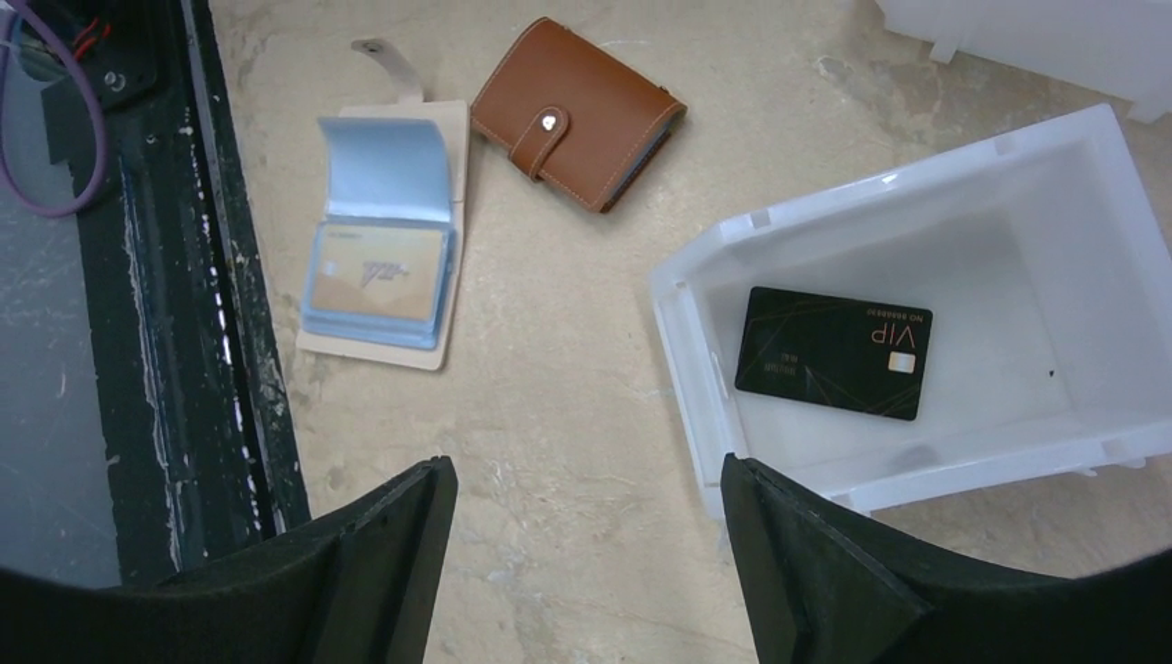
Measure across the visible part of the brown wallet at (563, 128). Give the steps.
True size ≈ 7.9 cm
Edge pixels: (531, 177), (612, 58)
Size in pixels = sqrt((612 - 531)^2 + (177 - 58)^2) = 144 px
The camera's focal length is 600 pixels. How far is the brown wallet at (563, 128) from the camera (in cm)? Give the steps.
Distance from the camera = focal length * true size / size in pixels = 600 * 7.9 / 144 = 32.9 cm
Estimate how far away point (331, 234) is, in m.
0.371
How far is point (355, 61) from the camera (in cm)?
39.6
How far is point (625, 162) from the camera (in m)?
0.314
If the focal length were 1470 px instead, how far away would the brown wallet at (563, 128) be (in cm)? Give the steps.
Distance from the camera = focal length * true size / size in pixels = 1470 * 7.9 / 144 = 80.6 cm
